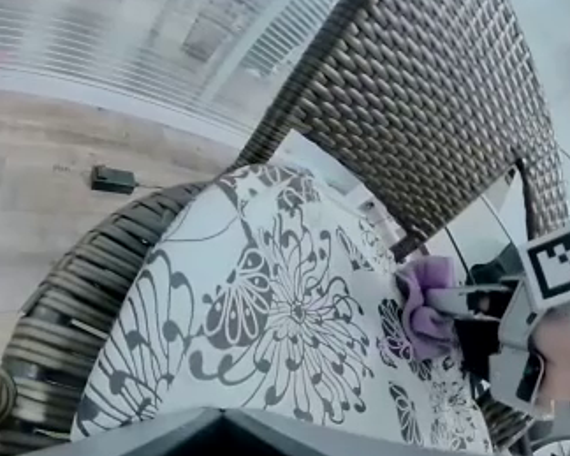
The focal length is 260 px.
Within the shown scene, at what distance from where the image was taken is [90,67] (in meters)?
0.608

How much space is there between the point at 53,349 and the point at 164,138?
0.879 m

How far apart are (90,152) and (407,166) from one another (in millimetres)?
679

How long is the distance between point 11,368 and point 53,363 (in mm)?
13

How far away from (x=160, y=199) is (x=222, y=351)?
0.267 ft

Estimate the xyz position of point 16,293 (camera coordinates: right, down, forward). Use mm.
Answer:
(-427, 88, 284)

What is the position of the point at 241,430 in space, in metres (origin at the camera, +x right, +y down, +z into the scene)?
(-0.012, 0.071, 0.076)

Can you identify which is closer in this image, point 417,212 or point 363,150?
point 363,150

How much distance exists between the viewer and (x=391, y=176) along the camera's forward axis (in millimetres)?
286

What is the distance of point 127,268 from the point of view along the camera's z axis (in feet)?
0.304

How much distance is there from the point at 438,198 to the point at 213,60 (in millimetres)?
837

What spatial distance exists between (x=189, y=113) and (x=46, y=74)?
0.483m

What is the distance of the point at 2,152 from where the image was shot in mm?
384

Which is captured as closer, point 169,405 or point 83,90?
point 169,405

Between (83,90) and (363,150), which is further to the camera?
(83,90)

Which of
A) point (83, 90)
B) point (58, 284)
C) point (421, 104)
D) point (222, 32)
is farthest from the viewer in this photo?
point (222, 32)

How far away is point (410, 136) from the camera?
26.1cm

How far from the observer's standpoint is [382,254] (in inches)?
10.99

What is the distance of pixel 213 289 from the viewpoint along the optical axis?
0.360 feet

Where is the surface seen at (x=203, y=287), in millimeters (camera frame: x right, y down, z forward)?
(-34, 25, 107)

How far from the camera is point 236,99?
98.0 cm

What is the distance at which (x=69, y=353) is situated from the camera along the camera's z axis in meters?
0.059

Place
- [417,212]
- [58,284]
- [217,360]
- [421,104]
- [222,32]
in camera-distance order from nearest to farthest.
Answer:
[58,284], [217,360], [421,104], [417,212], [222,32]
